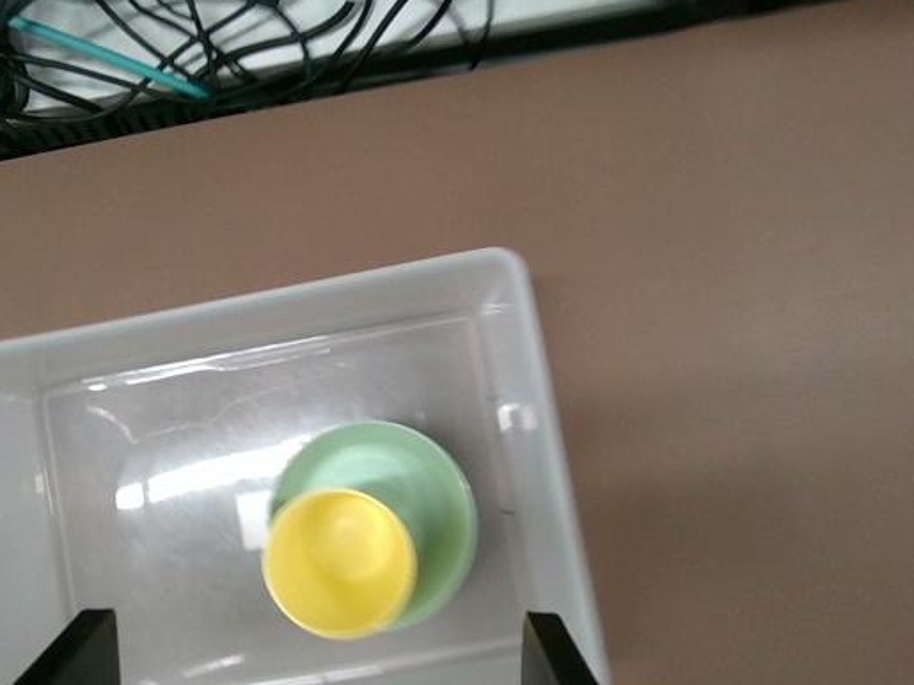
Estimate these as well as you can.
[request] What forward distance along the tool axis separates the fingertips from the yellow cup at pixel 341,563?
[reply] Roughly 202 mm.
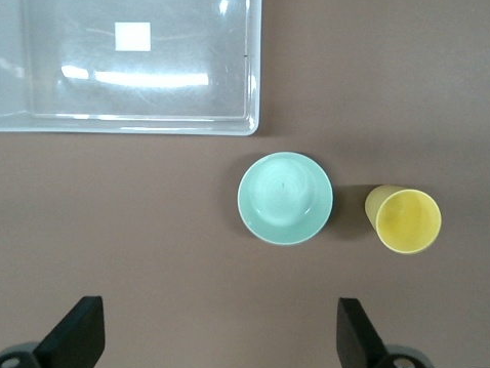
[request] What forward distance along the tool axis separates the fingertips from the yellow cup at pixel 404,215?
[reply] Roughly 357 mm.
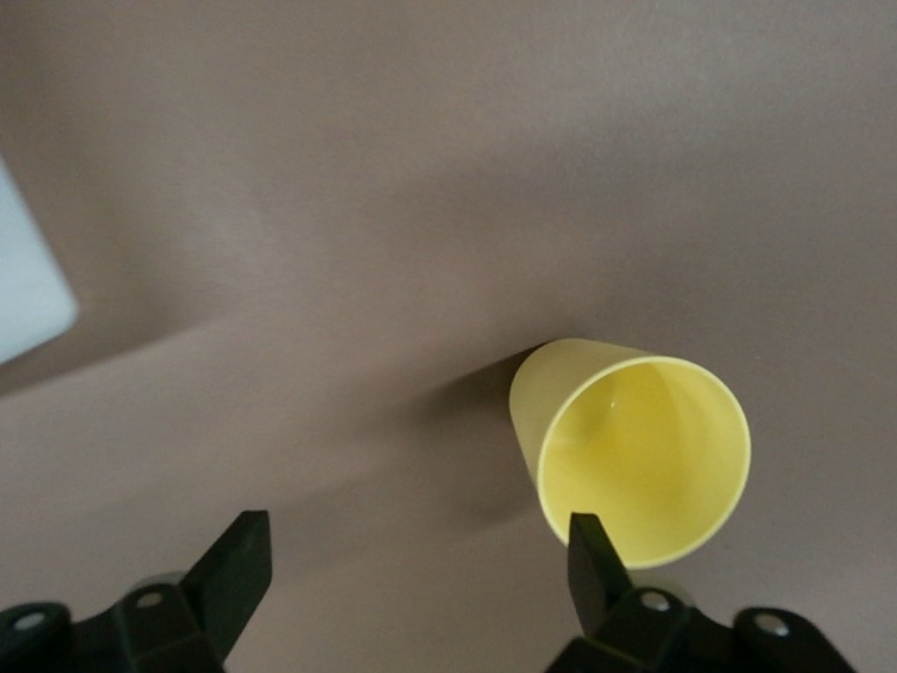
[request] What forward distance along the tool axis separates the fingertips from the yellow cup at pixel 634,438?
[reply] Roughly 84 mm.
